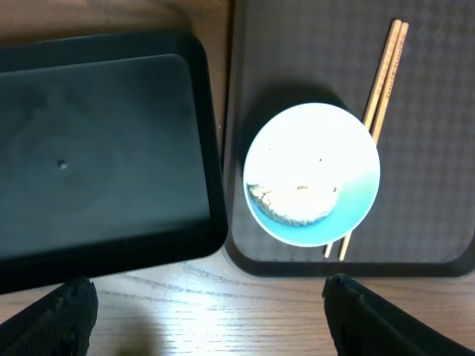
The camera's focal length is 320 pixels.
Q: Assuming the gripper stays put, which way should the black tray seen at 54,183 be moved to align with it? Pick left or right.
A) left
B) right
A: B) right
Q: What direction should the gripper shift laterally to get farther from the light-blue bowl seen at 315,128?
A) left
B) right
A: A) left
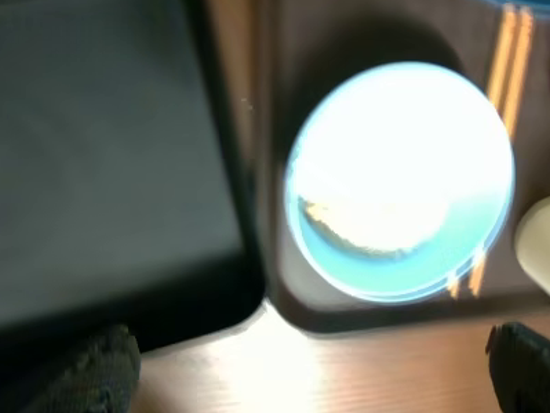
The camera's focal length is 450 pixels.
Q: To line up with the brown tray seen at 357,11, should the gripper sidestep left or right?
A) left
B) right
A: B) right
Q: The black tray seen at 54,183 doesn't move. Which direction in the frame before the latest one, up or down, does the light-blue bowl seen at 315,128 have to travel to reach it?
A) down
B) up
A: A) down
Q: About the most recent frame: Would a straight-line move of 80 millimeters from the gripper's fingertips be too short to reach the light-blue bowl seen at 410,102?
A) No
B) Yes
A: B) Yes
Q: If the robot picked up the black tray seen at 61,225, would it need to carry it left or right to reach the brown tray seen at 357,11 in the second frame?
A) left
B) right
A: B) right
